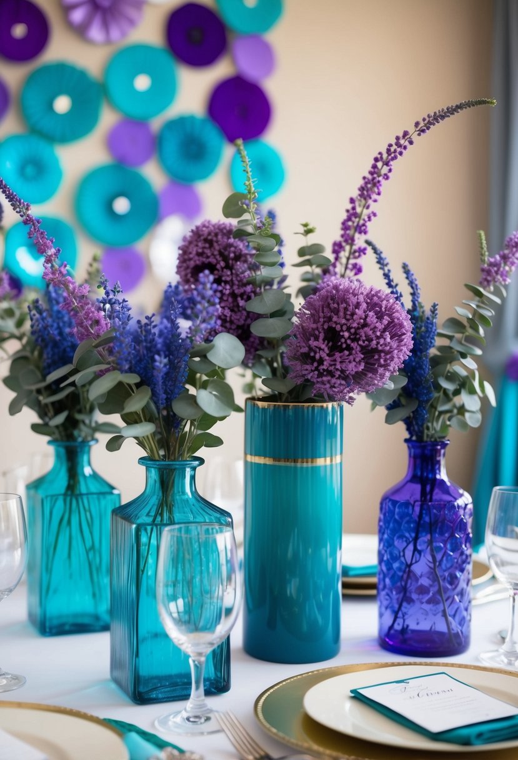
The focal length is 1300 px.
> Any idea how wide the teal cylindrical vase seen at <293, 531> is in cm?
10 centimetres
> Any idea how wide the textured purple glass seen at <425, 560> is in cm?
10 centimetres
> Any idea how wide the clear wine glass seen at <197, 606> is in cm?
7 centimetres
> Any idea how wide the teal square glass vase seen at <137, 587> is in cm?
13 centimetres
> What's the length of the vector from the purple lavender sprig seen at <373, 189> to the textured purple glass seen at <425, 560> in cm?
40 centimetres
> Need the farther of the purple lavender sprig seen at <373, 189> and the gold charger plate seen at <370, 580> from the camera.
the gold charger plate
